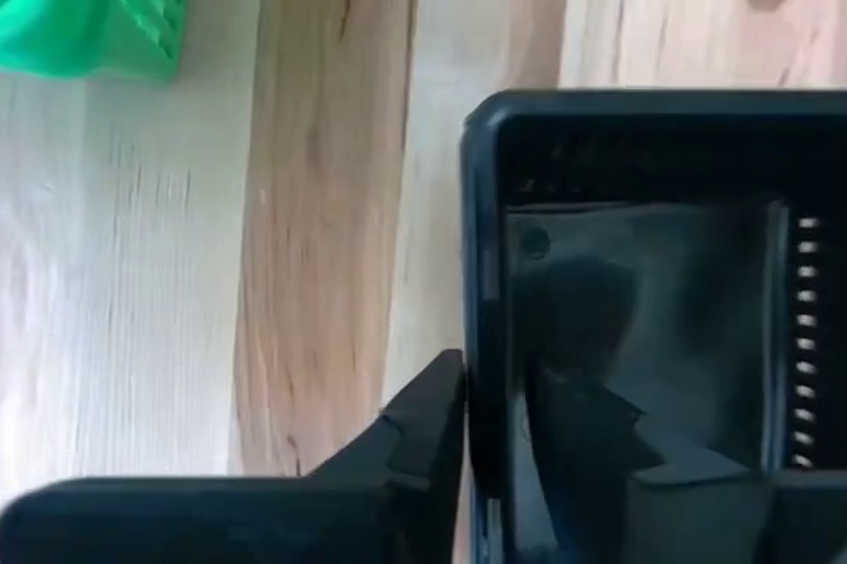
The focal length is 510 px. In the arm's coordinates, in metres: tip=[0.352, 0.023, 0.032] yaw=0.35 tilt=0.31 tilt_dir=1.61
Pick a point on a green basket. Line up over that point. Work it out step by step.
Green basket: pixel (58, 38)
Spot straight below the gripper: (501, 374)
Gap right in the image ≈ -0.079 m
Gap up in the image ≈ 0.062 m
Image right, in the arm's axes = (cos(yaw), sin(yaw)) = (cos(0.35), sin(0.35)) = (0.939, 0.343)
Image up, in the arm's axes = (-sin(yaw), cos(yaw)) = (-0.343, 0.939)
Move = gap right * image right + gap up * image up = -0.079 * (0.939, 0.343) + 0.062 * (-0.343, 0.939) = (-0.095, 0.031) m
Goal = tip + move = (0.352, 0.023) + (-0.095, 0.031) = (0.257, 0.054) m
Distance to move = sqrt((-0.095)^2 + 0.031^2) = 0.100 m
Lined up before the move (within 0.02 m)? 0.100 >= 0.02, so no
